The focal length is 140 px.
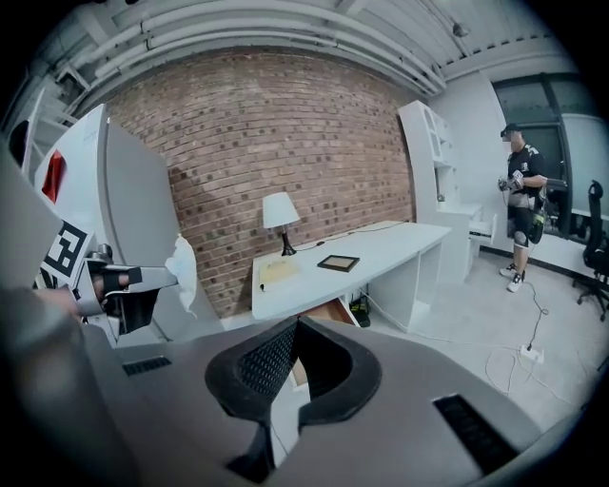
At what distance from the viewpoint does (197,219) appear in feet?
2.536

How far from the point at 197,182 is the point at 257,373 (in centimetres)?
101.5

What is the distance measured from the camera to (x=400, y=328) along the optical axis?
0.896 metres

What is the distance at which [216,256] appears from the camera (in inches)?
33.72

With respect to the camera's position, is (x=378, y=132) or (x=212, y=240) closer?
(x=212, y=240)

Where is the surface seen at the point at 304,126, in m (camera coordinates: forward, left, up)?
(0.861, -0.017, 0.850)

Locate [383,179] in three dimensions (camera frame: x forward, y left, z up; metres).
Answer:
(1.178, -0.773, 0.624)

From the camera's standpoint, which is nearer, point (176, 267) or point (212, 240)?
point (176, 267)

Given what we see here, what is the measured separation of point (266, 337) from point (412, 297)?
1.039 meters

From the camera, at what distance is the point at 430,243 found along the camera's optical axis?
601mm

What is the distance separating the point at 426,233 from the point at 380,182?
684mm

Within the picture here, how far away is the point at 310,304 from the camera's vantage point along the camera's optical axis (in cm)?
42.6

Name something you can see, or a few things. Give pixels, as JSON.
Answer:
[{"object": "person", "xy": [519, 205]}]

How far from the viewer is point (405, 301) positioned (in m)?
0.820

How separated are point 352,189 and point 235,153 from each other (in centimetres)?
89.2

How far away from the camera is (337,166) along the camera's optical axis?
100.5cm

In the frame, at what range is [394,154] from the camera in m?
1.173

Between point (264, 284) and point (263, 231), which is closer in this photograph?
point (264, 284)
